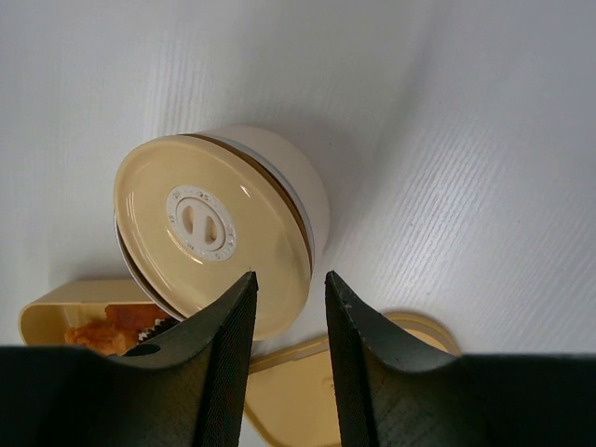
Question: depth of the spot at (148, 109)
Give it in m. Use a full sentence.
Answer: The depth of the spot at (148, 109) is 0.244 m.

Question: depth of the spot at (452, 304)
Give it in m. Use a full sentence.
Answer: The depth of the spot at (452, 304) is 0.239 m.

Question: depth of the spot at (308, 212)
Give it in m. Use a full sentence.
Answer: The depth of the spot at (308, 212) is 0.184 m.

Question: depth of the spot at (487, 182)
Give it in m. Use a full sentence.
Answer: The depth of the spot at (487, 182) is 0.207 m.

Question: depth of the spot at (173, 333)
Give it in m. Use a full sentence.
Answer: The depth of the spot at (173, 333) is 0.084 m.

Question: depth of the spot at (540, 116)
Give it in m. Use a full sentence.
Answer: The depth of the spot at (540, 116) is 0.188 m.

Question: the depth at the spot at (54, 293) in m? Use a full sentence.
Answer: The camera is separated from the spot at (54, 293) by 0.292 m.

